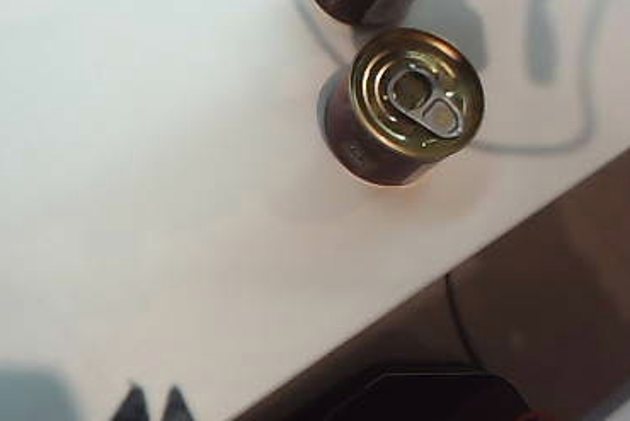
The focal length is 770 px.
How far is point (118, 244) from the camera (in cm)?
28.8
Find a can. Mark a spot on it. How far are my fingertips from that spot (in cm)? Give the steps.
Where the fingertips would meet: pixel (153, 419), depth ~ 9.5 cm
Can: pixel (406, 106), depth ~ 29.1 cm
Forward = object depth - fingertip depth = 29.1 - 9.5 = 19.6 cm
Right of the fingertips ~ 7.6 cm
Down from the fingertips ~ -3.9 cm
Total distance = sqrt(forward**2 + right**2 + down**2) = sqrt(19.6**2 + 7.6**2 + (-3.9)**2) = 21.4 cm
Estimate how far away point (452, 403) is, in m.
0.928
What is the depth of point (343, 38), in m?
0.341
